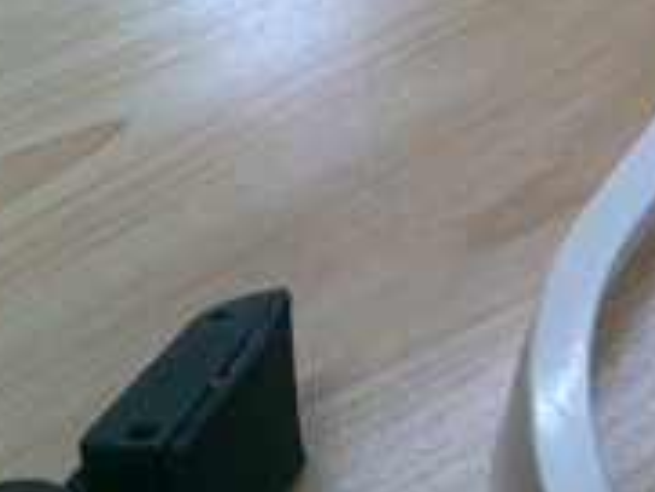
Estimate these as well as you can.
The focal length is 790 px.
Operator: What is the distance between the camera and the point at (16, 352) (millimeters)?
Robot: 123mm
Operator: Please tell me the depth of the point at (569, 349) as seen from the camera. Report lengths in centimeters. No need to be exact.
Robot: 7cm
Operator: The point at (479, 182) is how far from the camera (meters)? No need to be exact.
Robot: 0.13m
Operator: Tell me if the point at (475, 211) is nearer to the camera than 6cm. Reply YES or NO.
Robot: NO
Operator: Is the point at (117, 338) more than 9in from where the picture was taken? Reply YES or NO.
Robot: NO
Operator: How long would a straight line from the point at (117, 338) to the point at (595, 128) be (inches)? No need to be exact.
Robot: 3in
